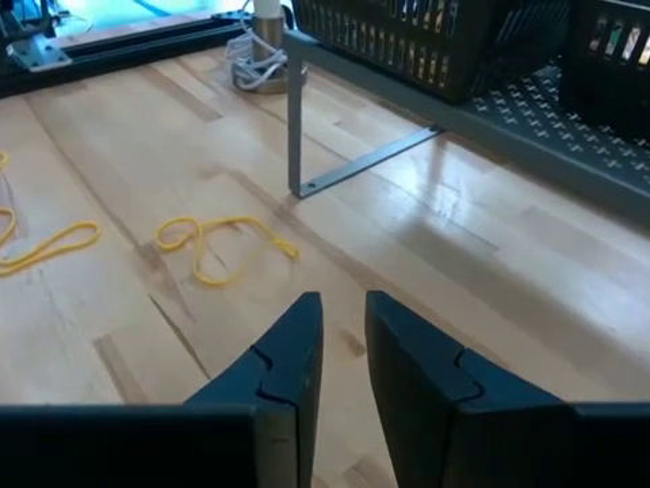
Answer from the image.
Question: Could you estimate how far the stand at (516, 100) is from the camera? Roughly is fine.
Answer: 0.23 meters.

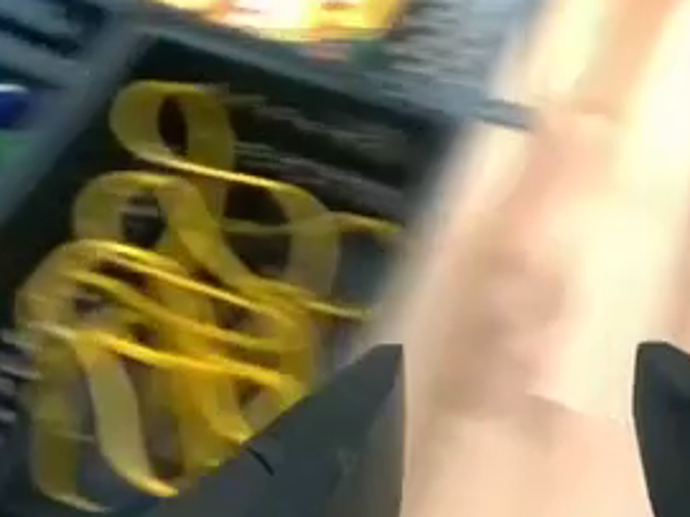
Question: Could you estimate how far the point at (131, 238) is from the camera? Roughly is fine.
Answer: 0.26 meters.

